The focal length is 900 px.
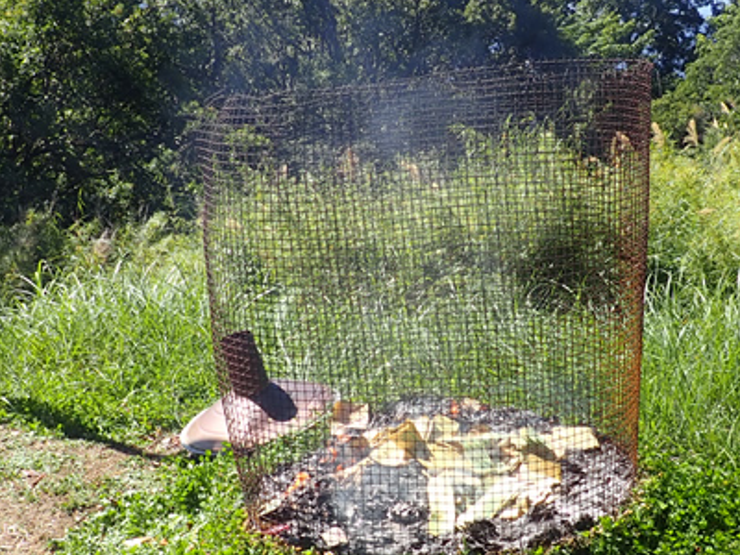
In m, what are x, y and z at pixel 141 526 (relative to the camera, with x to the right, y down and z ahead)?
(-0.81, 0.88, 3.13)

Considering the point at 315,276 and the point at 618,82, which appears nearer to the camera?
the point at 618,82

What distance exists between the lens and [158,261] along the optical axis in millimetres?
6599

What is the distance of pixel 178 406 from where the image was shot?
4.25 metres

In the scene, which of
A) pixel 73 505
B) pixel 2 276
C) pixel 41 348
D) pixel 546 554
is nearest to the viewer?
pixel 546 554

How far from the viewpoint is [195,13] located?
1723cm

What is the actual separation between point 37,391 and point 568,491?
109 inches

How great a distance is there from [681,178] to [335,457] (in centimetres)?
472

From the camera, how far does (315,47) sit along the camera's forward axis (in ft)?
65.4

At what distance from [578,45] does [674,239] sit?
68.1 ft

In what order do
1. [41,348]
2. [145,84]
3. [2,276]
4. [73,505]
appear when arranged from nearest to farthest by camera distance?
1. [73,505]
2. [41,348]
3. [2,276]
4. [145,84]

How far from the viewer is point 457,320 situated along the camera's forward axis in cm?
412

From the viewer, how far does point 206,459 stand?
339cm

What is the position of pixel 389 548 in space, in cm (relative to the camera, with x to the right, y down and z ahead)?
(6, 81, 267)

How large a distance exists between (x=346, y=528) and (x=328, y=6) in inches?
732

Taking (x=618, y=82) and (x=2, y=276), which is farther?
(x=2, y=276)

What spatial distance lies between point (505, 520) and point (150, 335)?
8.98 feet

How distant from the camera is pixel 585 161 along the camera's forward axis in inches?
139

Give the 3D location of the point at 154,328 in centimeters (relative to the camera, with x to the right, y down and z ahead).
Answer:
(-120, 28, 491)

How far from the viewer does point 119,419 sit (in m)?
4.17

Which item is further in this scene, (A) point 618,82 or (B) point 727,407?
(B) point 727,407

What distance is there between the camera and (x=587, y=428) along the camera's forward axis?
309cm

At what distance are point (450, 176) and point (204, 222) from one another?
1340mm
